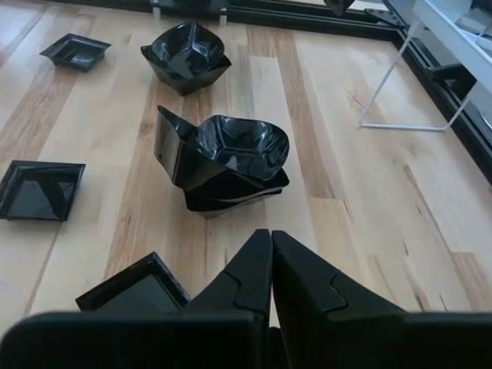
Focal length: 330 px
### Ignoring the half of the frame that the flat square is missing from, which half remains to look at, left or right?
Left.

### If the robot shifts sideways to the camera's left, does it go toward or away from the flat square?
Toward.

